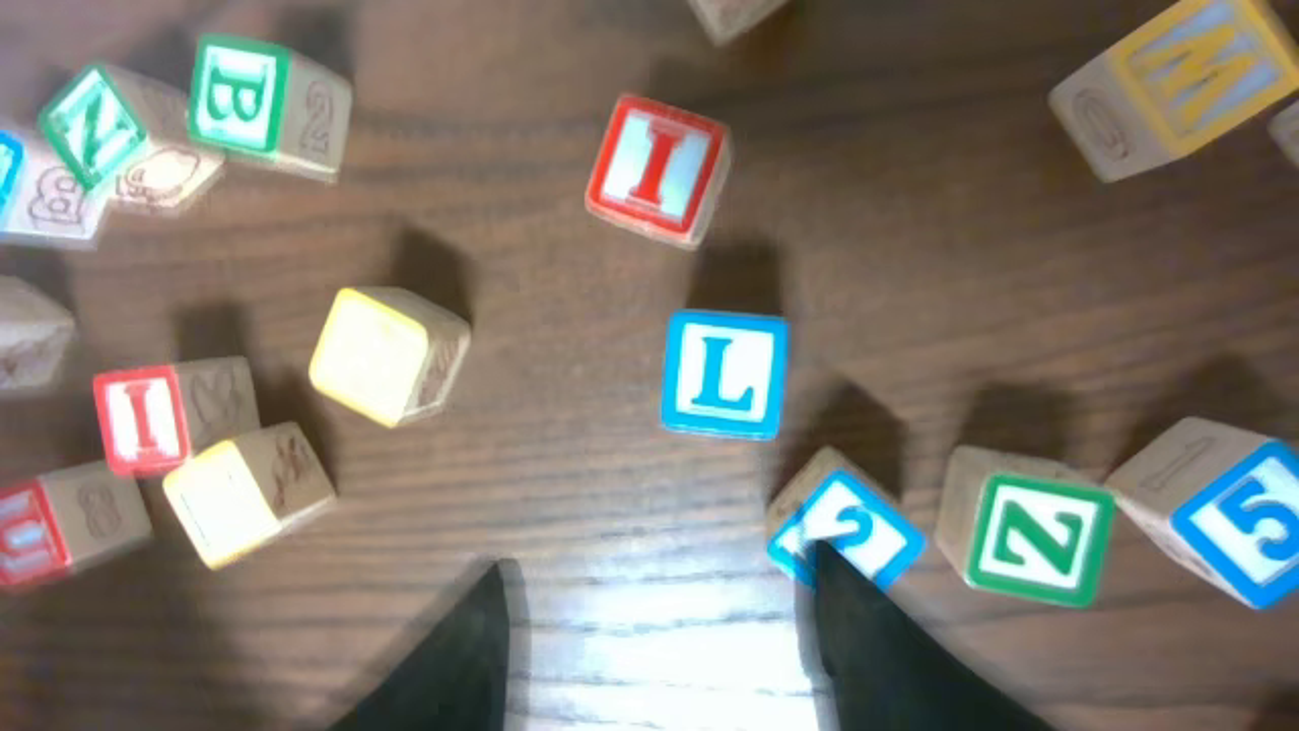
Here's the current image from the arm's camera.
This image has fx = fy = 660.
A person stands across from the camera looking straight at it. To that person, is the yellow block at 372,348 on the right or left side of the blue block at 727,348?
Right.

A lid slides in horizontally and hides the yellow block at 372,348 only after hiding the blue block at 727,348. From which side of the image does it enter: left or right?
Right.

